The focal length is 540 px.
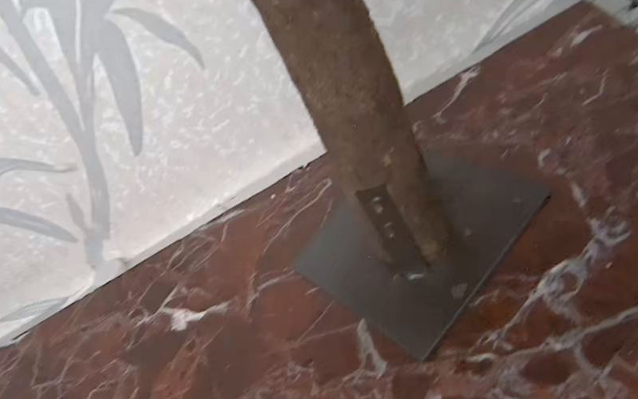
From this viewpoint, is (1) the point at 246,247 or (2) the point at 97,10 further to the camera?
(1) the point at 246,247

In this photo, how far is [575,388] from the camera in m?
0.335

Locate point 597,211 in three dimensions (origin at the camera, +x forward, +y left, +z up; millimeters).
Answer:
(392, -175, -6)

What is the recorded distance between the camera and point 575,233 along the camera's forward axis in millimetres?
389

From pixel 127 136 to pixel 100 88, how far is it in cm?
5.7

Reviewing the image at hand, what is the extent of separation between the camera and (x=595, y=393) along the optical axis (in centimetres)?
32.9

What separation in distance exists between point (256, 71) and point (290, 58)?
0.741 ft

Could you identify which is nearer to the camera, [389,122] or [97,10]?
[389,122]

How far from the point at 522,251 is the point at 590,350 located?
7.3 centimetres

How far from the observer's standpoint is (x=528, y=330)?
1.195ft

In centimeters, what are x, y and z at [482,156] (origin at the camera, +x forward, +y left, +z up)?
(46.0, -12.3, 3.2)

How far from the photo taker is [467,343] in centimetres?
37.5

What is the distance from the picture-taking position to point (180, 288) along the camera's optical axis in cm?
52.9

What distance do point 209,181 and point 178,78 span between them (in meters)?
0.122

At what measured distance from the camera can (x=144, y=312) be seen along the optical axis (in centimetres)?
53.0

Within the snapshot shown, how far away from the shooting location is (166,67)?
50.6cm

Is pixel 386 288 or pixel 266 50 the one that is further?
pixel 266 50

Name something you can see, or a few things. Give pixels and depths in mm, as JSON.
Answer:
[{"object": "metal base plate", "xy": [427, 307], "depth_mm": 397}]
